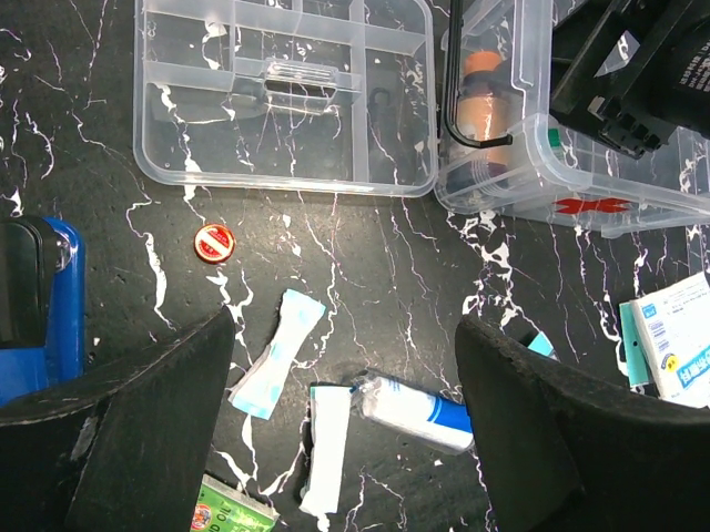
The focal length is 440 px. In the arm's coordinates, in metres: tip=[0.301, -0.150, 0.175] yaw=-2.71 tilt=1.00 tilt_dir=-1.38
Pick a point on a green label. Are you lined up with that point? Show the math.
Green label: at (217, 514)
Spot straight below the gripper: (265, 314)
Offset right in the picture ≈ -0.030 m
Offset up in the picture ≈ -0.122 m
Picture right, in the arm's axes = (cos(yaw), sin(yaw)) = (cos(-2.71), sin(-2.71)) = (-0.908, -0.418)
Picture up, in the arm's axes = (-sin(yaw), cos(yaw)) = (0.418, -0.908)
Move = offset right * picture right + offset up * picture up = -0.030 * (-0.908, -0.418) + (-0.122) * (0.418, -0.908) = (-0.024, 0.123) m
Target = tip + move = (0.301, -0.150) + (-0.024, 0.123) = (0.277, -0.027) m
Distance to move = sqrt((-0.024)^2 + 0.123^2) = 0.125 m
Lined up (within 0.02 m)? 0.125 >= 0.02, so no
